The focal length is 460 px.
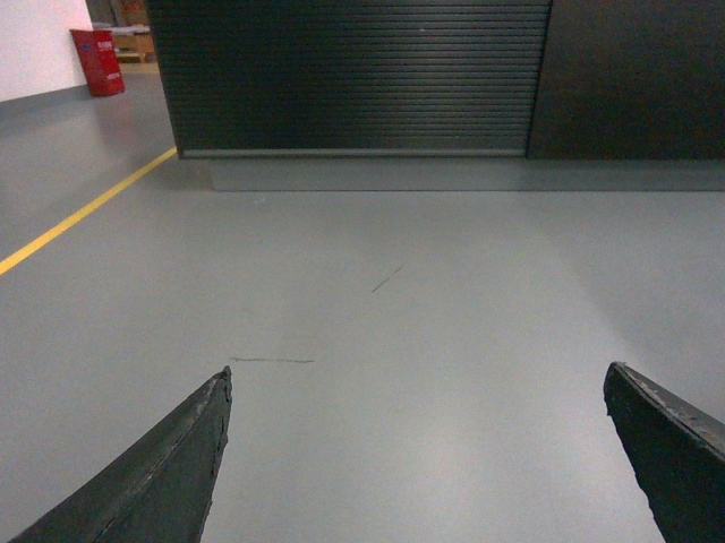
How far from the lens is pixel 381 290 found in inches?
48.93

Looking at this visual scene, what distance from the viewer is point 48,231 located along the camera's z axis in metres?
1.577

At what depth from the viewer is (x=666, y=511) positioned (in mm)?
80

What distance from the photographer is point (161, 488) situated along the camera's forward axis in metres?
0.073

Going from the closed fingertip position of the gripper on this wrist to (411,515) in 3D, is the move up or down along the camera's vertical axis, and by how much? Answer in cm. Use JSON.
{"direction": "down", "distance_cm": 34.2}

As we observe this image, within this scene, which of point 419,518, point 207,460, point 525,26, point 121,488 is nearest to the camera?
point 121,488

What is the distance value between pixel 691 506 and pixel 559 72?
1.783 meters

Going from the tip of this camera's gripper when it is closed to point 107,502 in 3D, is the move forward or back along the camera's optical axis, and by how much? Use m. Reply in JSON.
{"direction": "back", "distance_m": 0.035}

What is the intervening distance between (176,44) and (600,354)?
1661 mm

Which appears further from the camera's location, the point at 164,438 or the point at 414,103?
the point at 414,103

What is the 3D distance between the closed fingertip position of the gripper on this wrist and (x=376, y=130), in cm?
171.4

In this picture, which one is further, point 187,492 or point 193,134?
point 193,134

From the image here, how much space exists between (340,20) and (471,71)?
48.3cm

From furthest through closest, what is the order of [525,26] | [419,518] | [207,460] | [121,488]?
[525,26] > [419,518] > [207,460] > [121,488]

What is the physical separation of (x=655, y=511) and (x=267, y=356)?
977 mm

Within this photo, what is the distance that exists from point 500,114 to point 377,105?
44.9 cm

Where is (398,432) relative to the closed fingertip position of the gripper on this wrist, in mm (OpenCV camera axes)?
(40, 257, 733)

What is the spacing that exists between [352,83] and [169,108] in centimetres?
69.0

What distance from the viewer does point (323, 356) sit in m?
1.009

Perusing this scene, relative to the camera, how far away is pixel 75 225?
1625 mm

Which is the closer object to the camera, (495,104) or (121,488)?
(121,488)

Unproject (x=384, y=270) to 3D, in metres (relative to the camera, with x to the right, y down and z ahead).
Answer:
(0.039, -0.027, 1.336)

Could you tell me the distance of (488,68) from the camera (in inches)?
62.51

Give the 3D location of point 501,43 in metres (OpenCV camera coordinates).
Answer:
(0.443, -0.810, 1.547)

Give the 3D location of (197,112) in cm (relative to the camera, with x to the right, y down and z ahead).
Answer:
(-65.2, -63.2, 170.5)

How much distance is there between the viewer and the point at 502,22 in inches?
59.66

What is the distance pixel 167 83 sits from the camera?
161.6 centimetres
